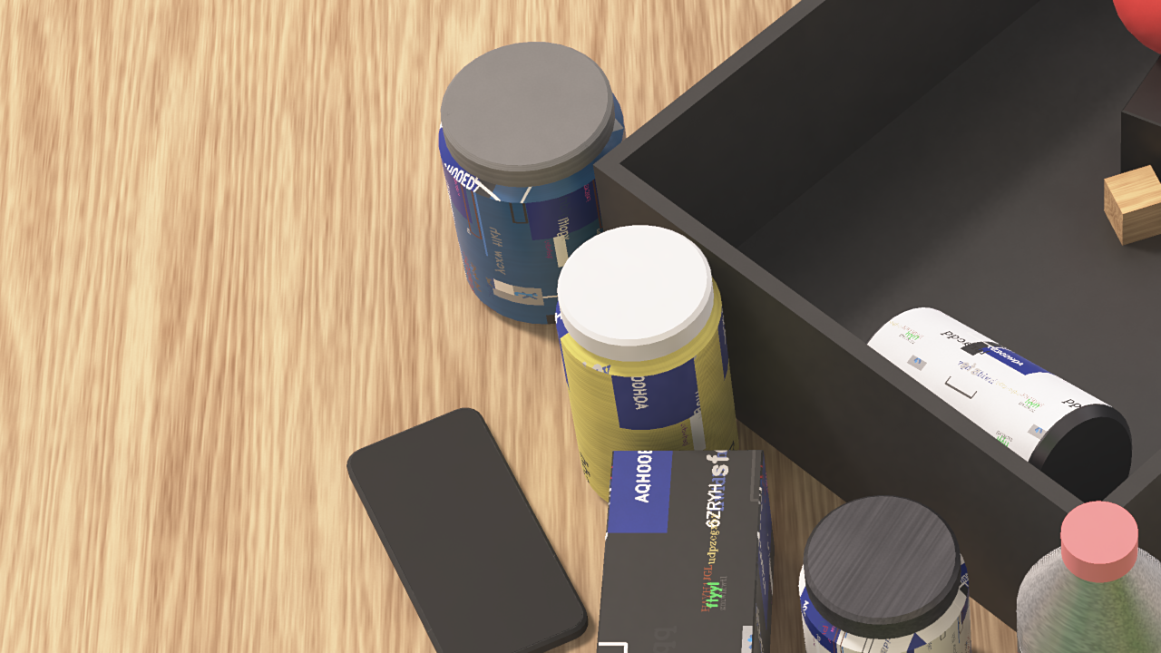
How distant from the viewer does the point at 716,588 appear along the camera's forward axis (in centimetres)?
157.2

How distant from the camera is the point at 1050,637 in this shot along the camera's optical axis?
4.850 ft

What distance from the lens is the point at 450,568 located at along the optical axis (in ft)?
5.504

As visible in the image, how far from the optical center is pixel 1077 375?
1.714m

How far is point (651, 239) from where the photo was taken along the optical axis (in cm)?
162.6

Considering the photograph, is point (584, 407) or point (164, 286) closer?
point (584, 407)

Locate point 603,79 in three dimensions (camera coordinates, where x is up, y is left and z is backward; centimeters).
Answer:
(11.4, -1.1, -170.7)

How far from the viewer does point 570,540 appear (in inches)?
66.54

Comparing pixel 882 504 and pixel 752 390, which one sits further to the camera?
pixel 752 390

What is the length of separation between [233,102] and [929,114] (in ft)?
1.156

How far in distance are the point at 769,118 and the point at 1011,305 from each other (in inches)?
5.66

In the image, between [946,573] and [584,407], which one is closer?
[946,573]

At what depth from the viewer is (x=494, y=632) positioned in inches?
65.09

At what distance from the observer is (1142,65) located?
182.7 centimetres

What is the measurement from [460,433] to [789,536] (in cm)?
16.4

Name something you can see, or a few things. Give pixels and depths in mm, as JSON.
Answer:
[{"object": "cube", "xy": [1134, 204], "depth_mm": 1743}]

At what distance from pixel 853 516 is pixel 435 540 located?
223mm

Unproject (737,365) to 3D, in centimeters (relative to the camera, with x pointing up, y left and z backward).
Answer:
(-1.8, -7.1, -168.4)
